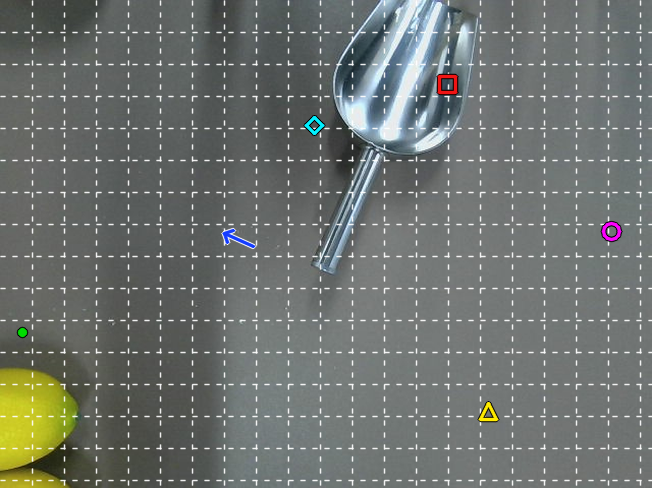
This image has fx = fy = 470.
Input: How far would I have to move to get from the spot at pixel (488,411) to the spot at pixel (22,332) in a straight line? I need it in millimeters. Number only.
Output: 371
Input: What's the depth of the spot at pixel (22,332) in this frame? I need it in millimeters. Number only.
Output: 358
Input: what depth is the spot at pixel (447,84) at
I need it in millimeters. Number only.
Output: 349
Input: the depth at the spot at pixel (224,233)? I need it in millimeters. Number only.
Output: 368
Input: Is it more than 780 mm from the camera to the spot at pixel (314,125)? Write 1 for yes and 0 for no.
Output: 0
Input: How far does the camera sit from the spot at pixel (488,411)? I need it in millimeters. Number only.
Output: 384
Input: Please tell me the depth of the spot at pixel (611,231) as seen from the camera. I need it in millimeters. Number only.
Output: 390
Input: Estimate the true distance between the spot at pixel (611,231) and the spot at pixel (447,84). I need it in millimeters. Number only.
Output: 187
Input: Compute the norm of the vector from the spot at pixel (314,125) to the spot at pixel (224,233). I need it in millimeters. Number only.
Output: 111
